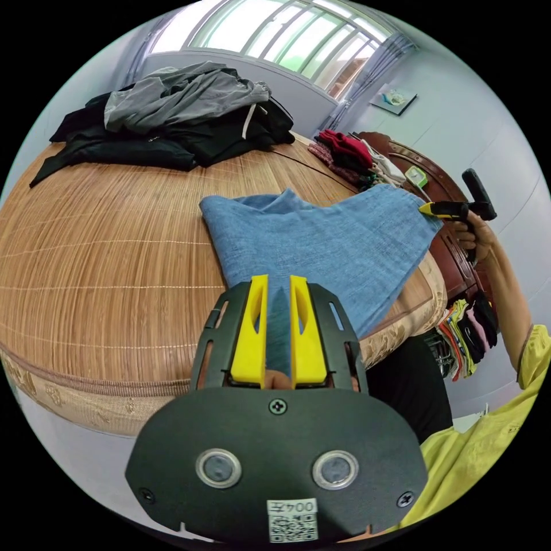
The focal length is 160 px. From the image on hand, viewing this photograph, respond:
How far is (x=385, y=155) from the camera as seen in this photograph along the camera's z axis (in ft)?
4.251

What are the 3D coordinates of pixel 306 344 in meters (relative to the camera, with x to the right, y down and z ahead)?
(0.015, 0.031, 0.075)

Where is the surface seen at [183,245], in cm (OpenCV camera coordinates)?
(-14.9, -5.6, 23.3)

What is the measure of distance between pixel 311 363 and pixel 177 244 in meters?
0.256

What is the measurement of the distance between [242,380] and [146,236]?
10.68 inches

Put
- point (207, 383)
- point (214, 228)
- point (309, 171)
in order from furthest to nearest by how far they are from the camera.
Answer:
point (309, 171)
point (214, 228)
point (207, 383)

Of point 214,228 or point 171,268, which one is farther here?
point 214,228

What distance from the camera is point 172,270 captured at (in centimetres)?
20.5

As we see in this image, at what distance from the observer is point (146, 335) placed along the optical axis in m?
0.151

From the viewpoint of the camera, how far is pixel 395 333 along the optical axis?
38.2 cm

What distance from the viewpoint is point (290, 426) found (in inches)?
1.56

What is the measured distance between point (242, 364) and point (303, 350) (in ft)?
0.094

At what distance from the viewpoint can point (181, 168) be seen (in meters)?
0.311

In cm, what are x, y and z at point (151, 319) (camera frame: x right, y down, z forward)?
(-15.5, 4.8, 16.3)

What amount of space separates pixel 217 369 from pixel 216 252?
22.4 centimetres

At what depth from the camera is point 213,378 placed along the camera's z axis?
58 mm

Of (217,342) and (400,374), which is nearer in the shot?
(217,342)

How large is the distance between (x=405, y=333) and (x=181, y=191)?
0.751m

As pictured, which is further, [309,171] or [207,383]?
[309,171]

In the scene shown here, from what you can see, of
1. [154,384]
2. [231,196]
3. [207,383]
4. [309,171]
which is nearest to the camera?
[207,383]

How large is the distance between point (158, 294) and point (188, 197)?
0.223m

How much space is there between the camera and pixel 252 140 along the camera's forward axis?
523 millimetres

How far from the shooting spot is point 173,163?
294 mm
